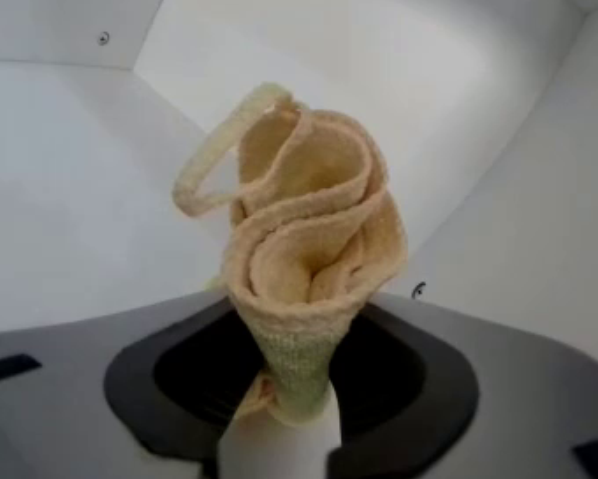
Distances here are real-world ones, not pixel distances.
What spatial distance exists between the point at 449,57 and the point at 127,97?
31.7cm

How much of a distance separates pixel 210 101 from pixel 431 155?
22.7 cm

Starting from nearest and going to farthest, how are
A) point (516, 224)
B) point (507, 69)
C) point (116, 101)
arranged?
1. point (516, 224)
2. point (507, 69)
3. point (116, 101)

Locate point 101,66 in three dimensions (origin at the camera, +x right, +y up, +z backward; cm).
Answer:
(-23.4, 18.3, -21.8)

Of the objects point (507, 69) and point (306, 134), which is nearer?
point (306, 134)

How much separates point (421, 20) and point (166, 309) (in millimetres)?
249

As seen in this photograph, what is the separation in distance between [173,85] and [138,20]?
9.3cm

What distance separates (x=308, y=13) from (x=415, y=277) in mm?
240

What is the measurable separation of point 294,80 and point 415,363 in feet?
0.75

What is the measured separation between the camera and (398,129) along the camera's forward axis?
20.0 centimetres

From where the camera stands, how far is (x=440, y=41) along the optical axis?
0.16 metres

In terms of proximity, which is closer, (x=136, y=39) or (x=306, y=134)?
(x=306, y=134)

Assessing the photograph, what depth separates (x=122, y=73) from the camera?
0.792 feet

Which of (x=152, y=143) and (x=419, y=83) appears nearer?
(x=419, y=83)

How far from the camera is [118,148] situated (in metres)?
0.19

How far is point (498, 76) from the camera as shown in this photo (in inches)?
6.00

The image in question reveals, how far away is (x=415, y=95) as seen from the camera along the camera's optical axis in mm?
183

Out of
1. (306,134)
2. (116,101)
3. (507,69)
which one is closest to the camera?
(306,134)

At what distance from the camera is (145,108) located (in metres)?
0.23

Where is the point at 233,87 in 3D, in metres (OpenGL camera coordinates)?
(-0.068, 0.150, -0.232)

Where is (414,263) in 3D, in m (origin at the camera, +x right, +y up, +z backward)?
(0.093, -0.022, -0.213)

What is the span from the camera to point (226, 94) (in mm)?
238

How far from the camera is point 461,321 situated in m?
0.07
